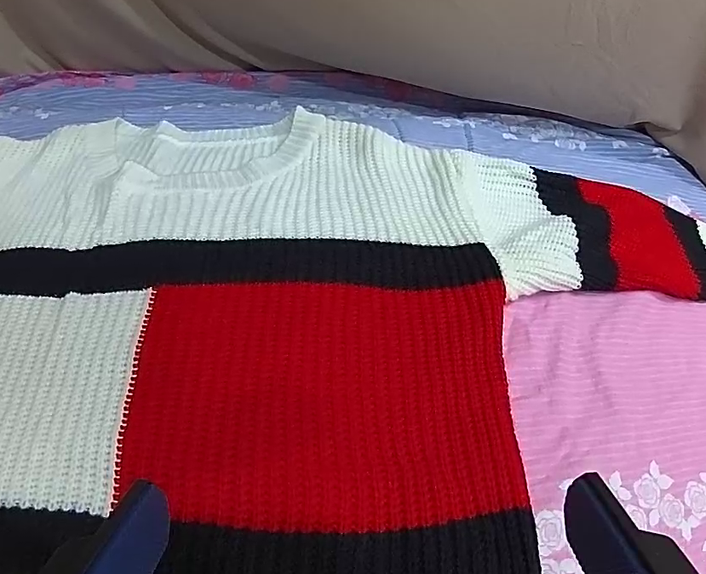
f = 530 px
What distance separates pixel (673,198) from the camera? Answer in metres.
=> Pixel (673,198) sits about 0.520 m away.
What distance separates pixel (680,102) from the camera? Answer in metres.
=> Pixel (680,102) sits about 0.518 m away.
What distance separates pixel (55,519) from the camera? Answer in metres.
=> Pixel (55,519) sits about 0.210 m away.
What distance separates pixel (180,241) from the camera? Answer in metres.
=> Pixel (180,241) sits about 0.359 m away.
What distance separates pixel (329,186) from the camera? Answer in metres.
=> Pixel (329,186) sits about 0.425 m away.
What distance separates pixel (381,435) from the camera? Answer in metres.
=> Pixel (381,435) sits about 0.270 m away.
